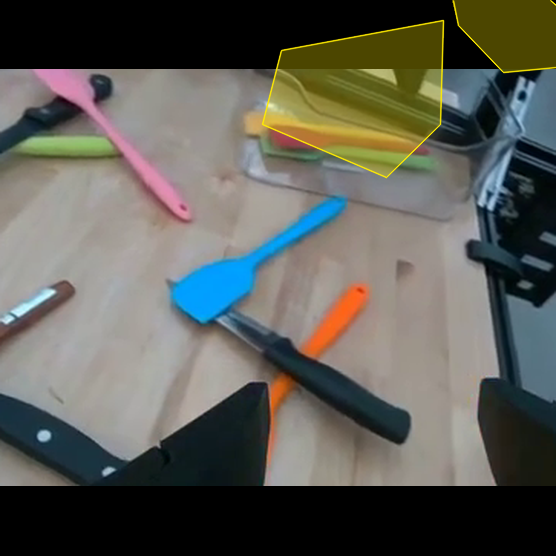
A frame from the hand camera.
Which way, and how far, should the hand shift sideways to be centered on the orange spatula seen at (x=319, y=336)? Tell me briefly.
About 0.014 metres left, I think.

